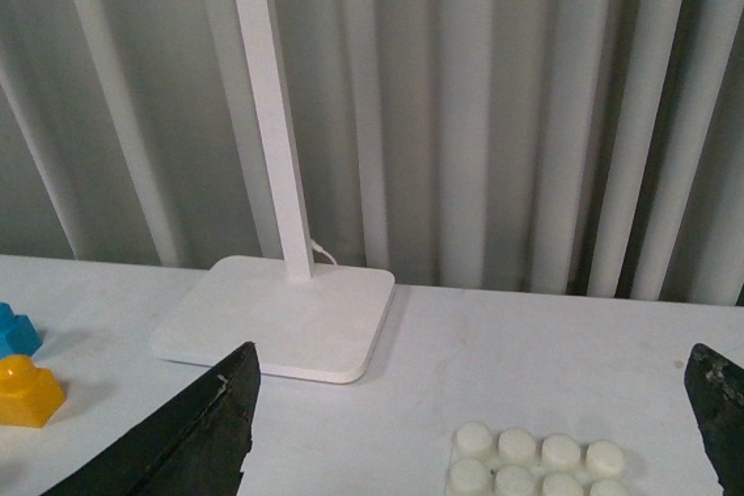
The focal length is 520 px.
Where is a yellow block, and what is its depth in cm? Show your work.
Pixel: (30, 390)
Edges: (32, 361), (32, 425)
Apparent span = 425 - 361 = 64 px
True span ≈ 5.1 cm
Distance from the camera = focal length · true span / apparent span = 520 · 5.1 / 64 = 41.4 cm
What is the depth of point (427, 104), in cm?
54.8
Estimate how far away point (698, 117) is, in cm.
46.2
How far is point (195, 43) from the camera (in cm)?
55.4
